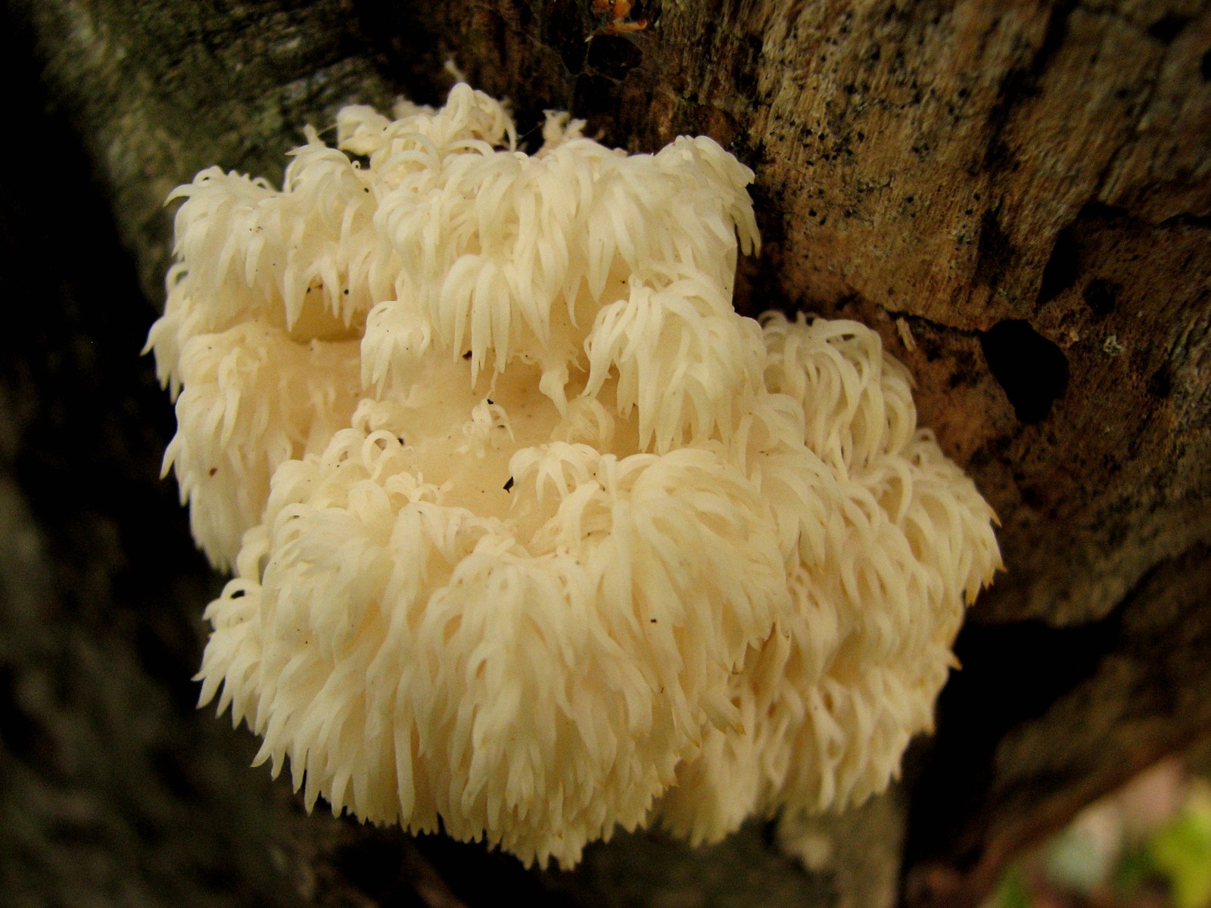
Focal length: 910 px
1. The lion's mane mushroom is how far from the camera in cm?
About 15.3 centimeters from the camera.
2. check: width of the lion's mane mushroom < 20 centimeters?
Yes.
